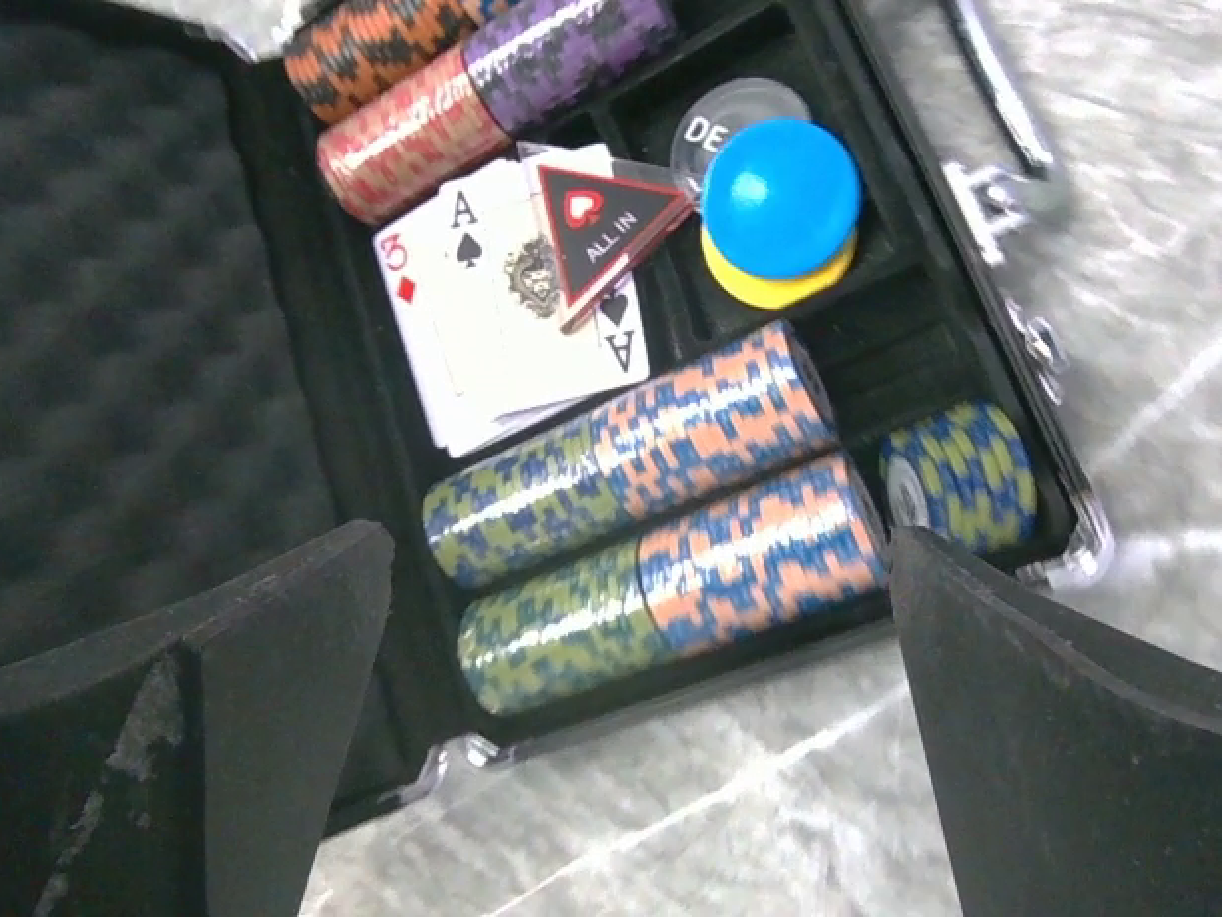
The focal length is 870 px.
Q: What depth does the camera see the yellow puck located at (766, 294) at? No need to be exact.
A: 28cm
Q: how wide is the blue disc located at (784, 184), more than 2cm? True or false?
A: true
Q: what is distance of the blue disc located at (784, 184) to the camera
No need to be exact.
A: 27cm
